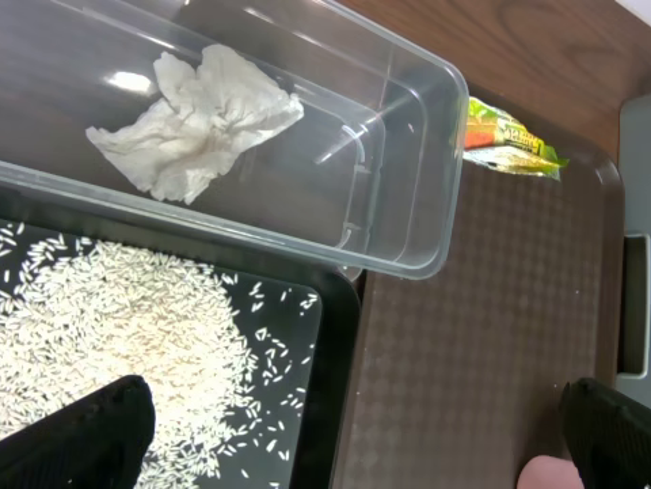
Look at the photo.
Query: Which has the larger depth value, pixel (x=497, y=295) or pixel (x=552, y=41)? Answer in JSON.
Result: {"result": "pixel (x=552, y=41)"}
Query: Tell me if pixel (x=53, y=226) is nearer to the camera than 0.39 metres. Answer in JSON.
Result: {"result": true}
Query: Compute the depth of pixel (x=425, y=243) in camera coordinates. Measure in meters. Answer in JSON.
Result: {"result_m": 0.252}
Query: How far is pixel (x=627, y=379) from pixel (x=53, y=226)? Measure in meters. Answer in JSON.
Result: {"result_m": 0.532}
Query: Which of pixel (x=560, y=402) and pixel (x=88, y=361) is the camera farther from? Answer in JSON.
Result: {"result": "pixel (x=560, y=402)"}
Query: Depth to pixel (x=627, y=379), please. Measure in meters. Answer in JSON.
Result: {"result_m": 0.442}
